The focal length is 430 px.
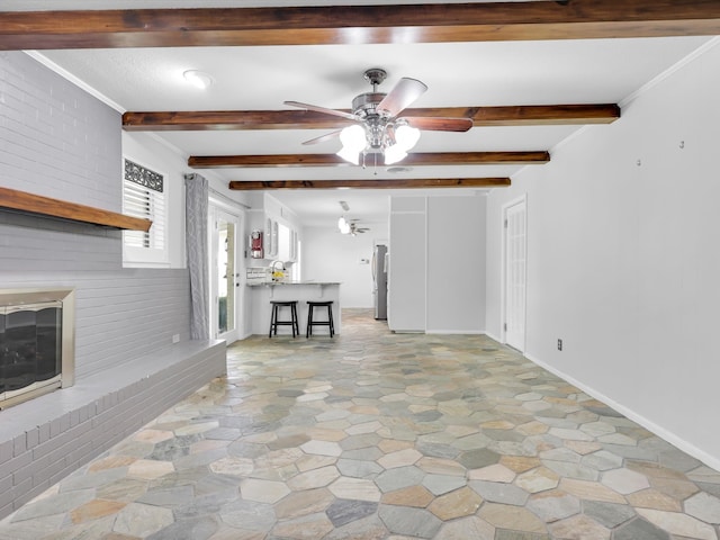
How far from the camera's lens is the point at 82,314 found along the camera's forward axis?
119 inches

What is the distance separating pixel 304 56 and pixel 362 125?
1.88ft

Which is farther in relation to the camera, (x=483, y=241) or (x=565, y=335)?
(x=483, y=241)

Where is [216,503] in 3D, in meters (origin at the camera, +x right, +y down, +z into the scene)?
(-0.69, 1.12, 2.07)

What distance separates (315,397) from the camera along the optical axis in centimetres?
375

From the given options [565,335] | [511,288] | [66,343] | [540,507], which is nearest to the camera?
[540,507]

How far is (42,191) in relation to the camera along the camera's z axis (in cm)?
268

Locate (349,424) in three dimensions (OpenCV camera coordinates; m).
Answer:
(-0.08, 1.12, 3.11)

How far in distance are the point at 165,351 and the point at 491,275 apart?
499 centimetres

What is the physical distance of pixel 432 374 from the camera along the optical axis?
181 inches

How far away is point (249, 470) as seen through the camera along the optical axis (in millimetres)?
2400

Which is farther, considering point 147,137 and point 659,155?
point 147,137

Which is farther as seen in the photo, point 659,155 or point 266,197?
point 266,197

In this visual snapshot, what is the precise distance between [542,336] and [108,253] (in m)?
4.42

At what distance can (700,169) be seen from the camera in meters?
2.55

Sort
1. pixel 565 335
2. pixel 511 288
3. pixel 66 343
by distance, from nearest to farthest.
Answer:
pixel 66 343 → pixel 565 335 → pixel 511 288

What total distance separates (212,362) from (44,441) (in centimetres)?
212

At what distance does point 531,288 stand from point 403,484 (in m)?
3.62

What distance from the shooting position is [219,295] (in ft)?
20.0

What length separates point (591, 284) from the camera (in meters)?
3.82

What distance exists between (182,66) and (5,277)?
1.62 m

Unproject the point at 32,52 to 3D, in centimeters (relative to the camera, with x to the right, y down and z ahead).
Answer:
(-194, -129, 255)

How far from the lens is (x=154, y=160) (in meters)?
4.14
